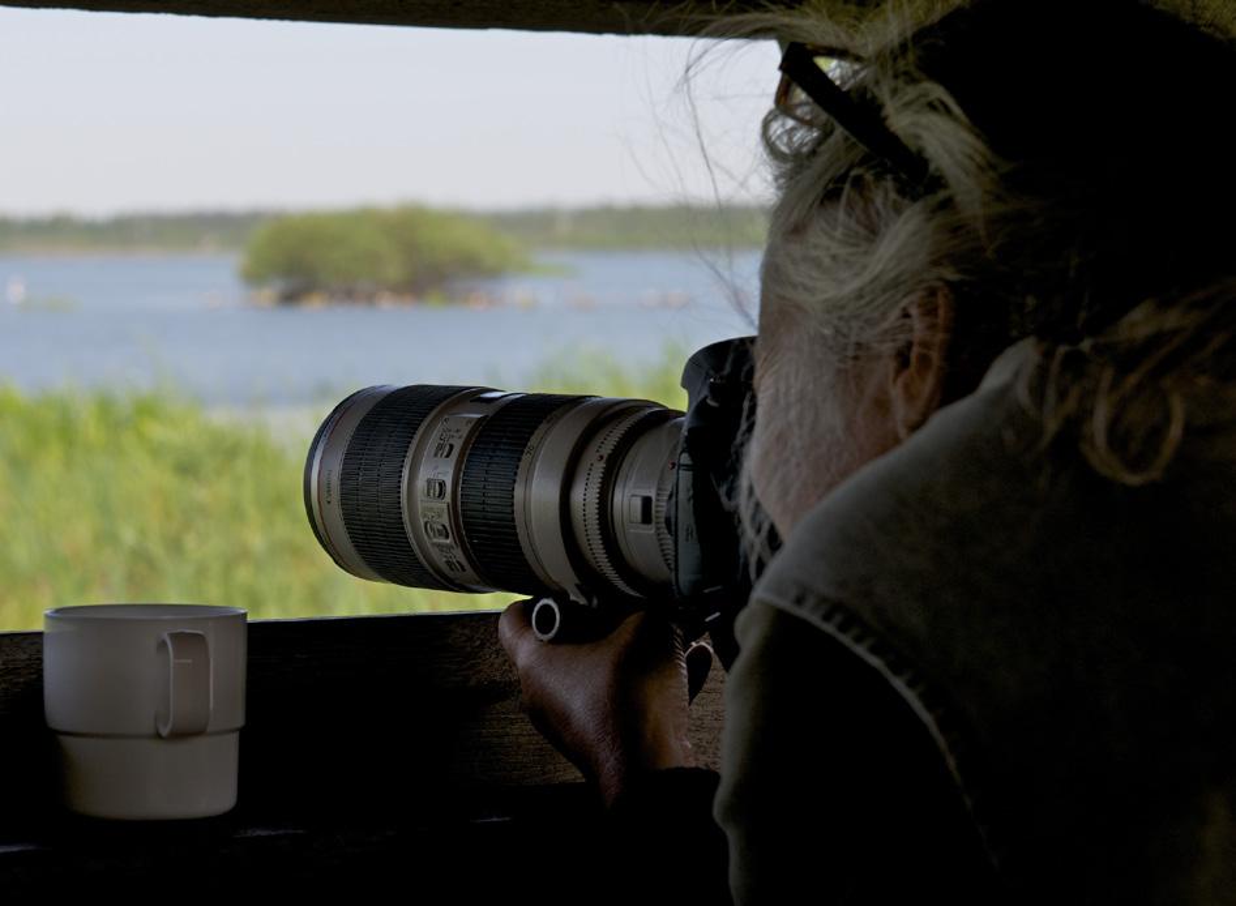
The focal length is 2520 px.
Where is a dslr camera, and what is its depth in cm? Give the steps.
Position in the image: (547, 498)
Opposite edges: (304, 482), (735, 505)
Apparent size = √((735 − 304)² + (505 − 482)²) = 432 px
Physical size ≈ 19.5 cm
Depth = focal length × physical size / apparent size = 2520 × 19.5 / 432 = 113.8 cm
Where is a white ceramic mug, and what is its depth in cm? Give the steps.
Position in the image: (145, 706)
Opposite edges: (127, 605), (166, 816)
Apparent size = √((166 − 127)² + (816 − 605)²) = 215 px
Physical size ≈ 9.1 cm
Depth = focal length × physical size / apparent size = 2520 × 9.1 / 215 = 106.7 cm
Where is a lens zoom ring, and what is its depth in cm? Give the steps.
Position in the image: (386, 482)
Opposite edges: (381, 576), (394, 390)
Apparent size = √((394 − 381)² + (576 − 390)²) = 186 px
Physical size ≈ 8.7 cm
Depth = focal length × physical size / apparent size = 2520 × 8.7 / 186 = 117.9 cm
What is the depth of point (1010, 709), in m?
0.795
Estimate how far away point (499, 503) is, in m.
1.141
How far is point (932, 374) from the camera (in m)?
0.890
